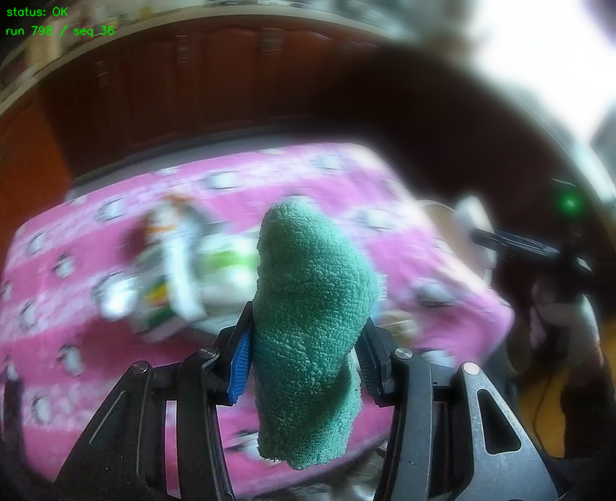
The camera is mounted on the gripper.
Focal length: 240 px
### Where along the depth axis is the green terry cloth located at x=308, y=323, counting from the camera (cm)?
around 8.9cm

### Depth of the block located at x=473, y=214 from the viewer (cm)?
around 23.2cm

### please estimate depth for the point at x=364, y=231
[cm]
around 33.0cm

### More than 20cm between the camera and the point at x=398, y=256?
yes

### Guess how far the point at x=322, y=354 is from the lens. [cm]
around 8.5cm

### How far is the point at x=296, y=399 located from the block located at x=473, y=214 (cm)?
around 27.7cm

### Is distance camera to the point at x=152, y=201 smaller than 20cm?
no

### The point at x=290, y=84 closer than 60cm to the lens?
no

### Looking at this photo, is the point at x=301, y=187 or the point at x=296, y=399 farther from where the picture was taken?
the point at x=301, y=187

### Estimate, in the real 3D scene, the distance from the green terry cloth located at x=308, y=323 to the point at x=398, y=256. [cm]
around 26.2cm

